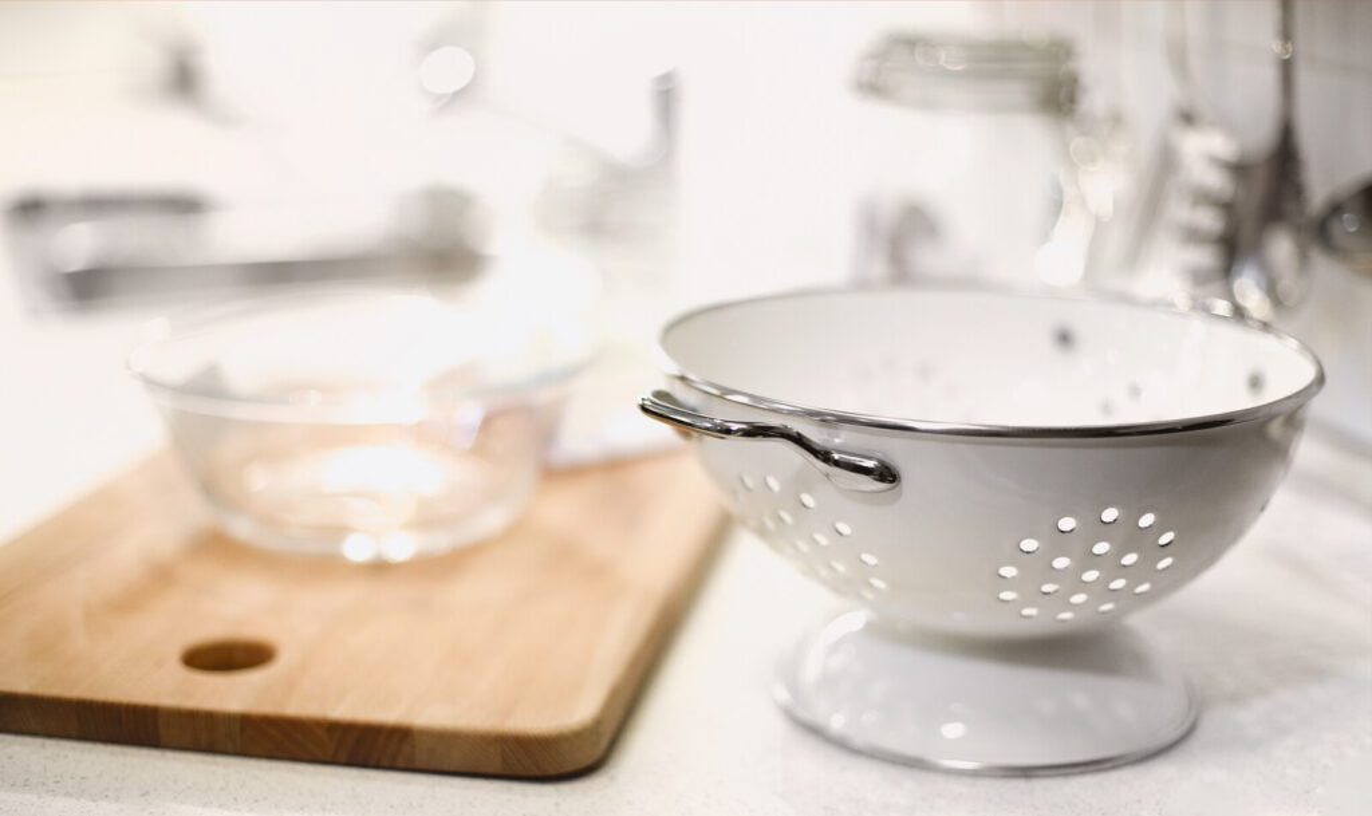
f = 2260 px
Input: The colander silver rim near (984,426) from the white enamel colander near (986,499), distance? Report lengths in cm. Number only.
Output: 2.8
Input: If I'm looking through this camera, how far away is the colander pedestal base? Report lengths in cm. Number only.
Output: 82.8
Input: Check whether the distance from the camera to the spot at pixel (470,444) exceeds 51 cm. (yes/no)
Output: Yes.
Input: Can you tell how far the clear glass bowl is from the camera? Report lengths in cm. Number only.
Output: 102.4
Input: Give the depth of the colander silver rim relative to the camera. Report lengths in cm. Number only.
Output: 75.2
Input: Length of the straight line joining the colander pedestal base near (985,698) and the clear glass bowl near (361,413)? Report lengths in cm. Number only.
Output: 33.9
